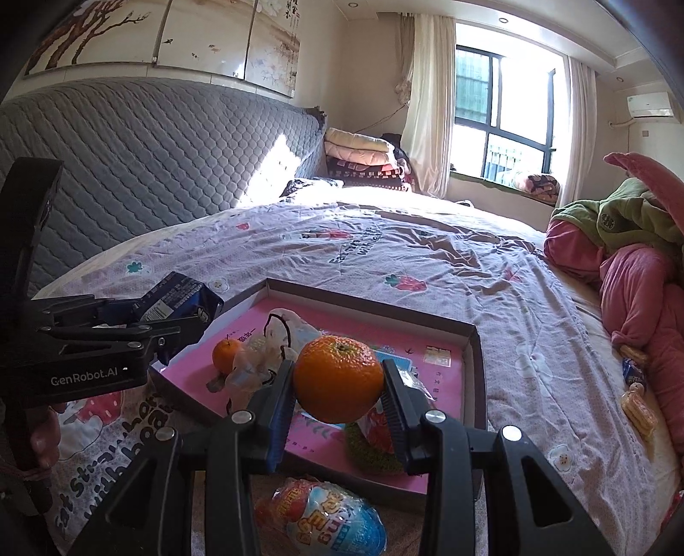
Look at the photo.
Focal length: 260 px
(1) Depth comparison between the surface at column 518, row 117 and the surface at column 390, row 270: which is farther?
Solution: surface at column 518, row 117
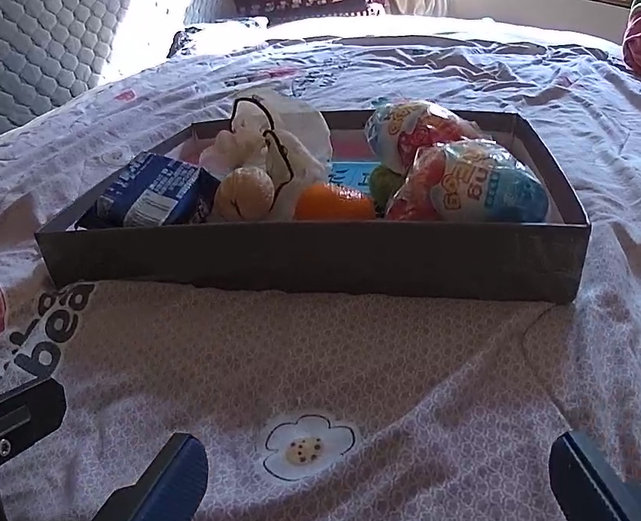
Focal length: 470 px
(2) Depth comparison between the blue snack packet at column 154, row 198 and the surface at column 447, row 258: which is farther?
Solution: blue snack packet at column 154, row 198
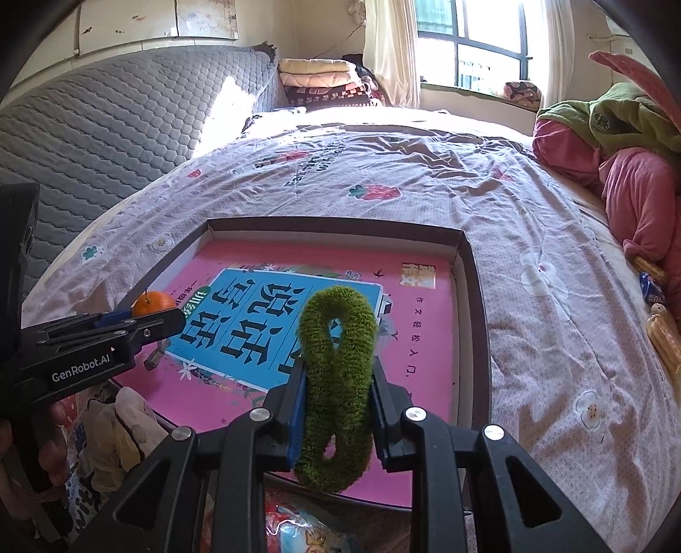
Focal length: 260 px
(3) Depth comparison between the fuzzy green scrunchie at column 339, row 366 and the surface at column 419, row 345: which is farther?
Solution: surface at column 419, row 345
